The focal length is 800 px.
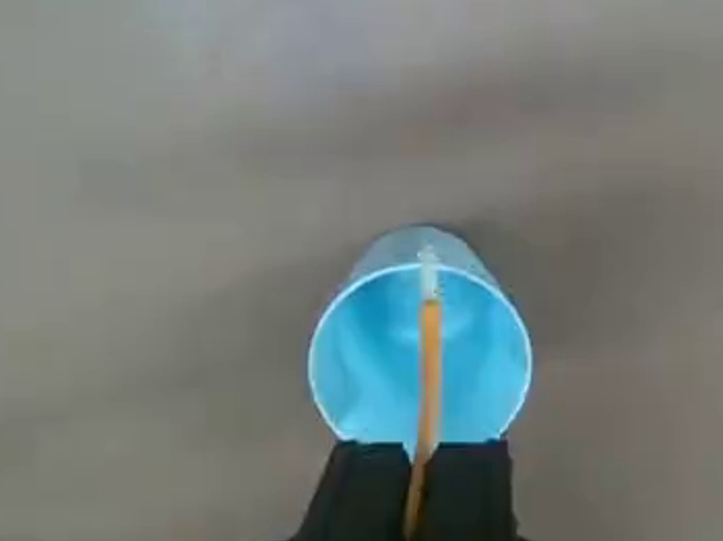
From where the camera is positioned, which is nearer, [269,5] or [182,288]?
[269,5]

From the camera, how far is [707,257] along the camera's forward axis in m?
0.341

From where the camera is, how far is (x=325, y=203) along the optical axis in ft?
1.126

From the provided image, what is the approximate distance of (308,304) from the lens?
0.358 metres

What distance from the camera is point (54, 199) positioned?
1.145 ft

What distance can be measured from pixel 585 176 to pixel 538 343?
80 millimetres

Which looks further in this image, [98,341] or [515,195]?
[98,341]

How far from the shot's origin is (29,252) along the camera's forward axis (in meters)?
0.357

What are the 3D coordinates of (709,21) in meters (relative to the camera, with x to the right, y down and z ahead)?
(0.143, -0.103, 0.309)

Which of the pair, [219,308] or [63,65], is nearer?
[63,65]

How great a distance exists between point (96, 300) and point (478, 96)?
0.186 meters

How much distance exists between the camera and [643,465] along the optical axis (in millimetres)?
377

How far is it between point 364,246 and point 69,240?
124mm

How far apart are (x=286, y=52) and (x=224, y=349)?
13.3cm

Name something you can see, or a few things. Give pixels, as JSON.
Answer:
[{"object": "gray cup brush", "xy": [424, 395]}]

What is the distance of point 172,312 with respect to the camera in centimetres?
36.3

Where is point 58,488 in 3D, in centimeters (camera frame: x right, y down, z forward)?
(-13.8, 10.0, 39.4)

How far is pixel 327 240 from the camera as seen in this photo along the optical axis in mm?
349
